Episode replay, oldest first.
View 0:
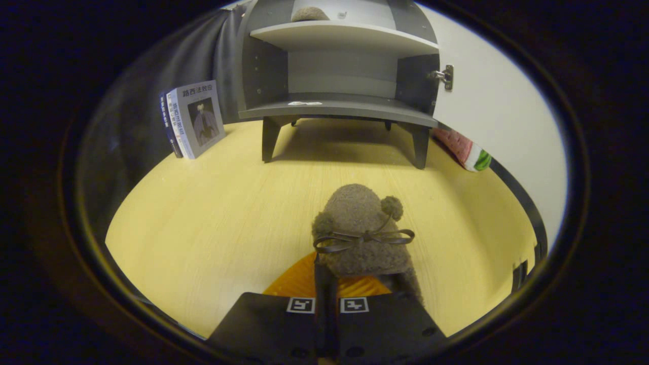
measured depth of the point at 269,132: 29 cm
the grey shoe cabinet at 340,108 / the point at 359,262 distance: 24 cm
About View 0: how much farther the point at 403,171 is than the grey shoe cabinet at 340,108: 8 cm
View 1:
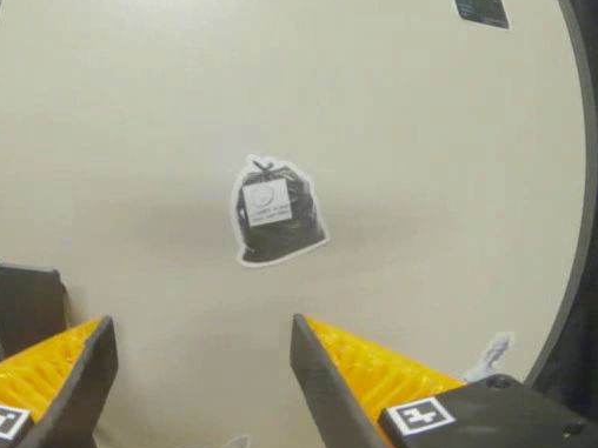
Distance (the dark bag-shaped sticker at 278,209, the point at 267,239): 2 cm
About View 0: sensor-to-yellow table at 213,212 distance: 21 cm
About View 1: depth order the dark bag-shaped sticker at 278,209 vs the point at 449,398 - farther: the dark bag-shaped sticker at 278,209
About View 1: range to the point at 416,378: 11 cm
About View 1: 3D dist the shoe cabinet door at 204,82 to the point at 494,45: 20 cm
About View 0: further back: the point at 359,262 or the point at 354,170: the point at 354,170
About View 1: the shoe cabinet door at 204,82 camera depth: 19 cm
